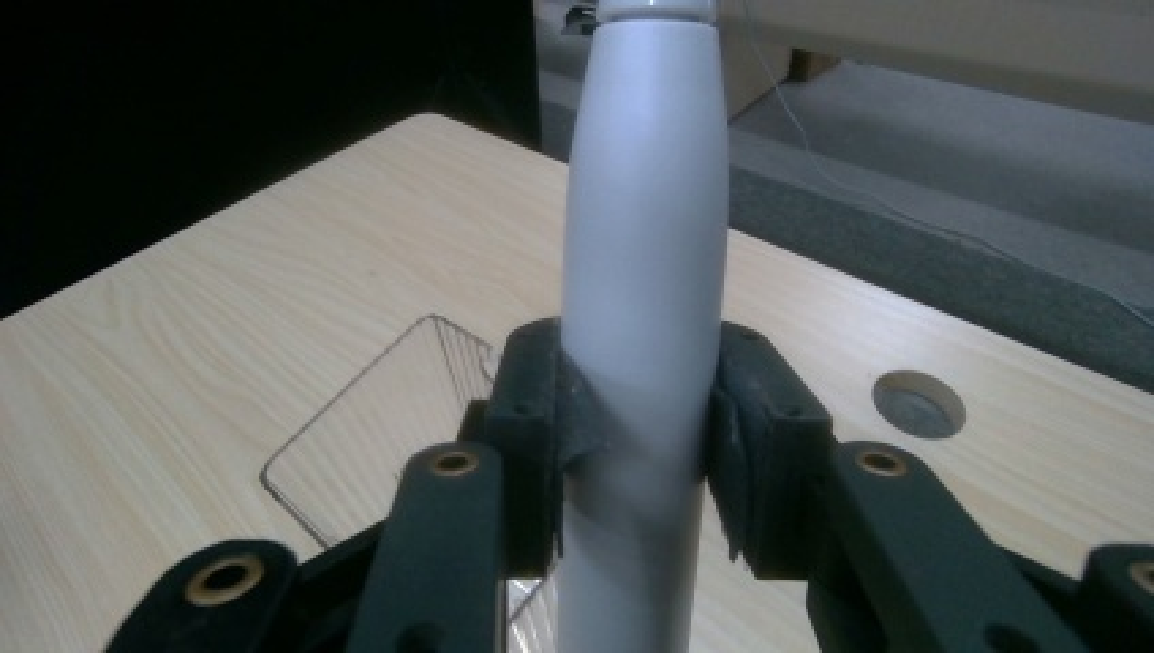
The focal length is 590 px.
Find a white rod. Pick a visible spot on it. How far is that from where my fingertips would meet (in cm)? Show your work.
Where the fingertips would meet: pixel (622, 360), depth ≈ 11.2 cm
White rod: pixel (651, 156), depth ≈ 7.8 cm
Forward = object depth − fingertip depth = 7.8 − 11.2 = -3.4 cm
Right of the fingertips ≈ 0.1 cm
Down from the fingertips ≈ -2.9 cm
Distance = √(forward² + right² + down²) = √((-3.4)² + 0.1² + (-2.9)²) = 4.5 cm
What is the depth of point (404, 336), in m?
0.402
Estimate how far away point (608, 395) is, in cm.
8.4
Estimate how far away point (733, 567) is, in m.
0.279
